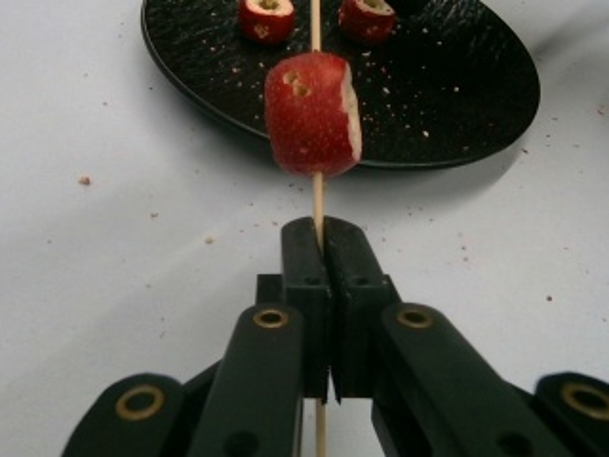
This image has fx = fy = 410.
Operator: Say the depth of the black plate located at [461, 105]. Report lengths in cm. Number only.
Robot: 21.4
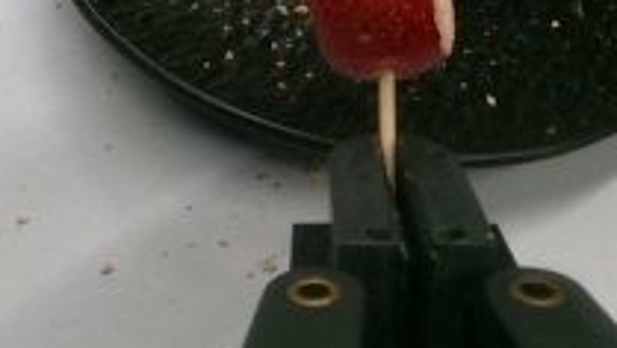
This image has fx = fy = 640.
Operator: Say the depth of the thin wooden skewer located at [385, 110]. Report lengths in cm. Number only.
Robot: 9.9
